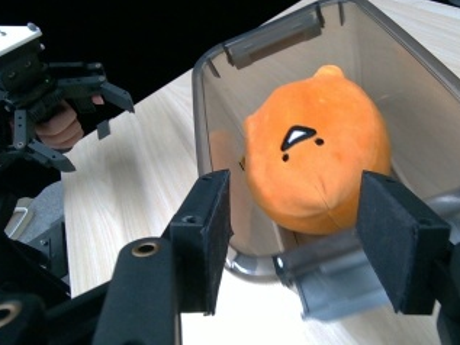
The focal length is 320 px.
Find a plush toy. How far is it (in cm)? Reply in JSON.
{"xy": [317, 134], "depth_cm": 22.1}
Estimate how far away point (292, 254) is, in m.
0.150
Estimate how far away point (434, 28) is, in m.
0.420
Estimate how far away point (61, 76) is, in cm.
35.1
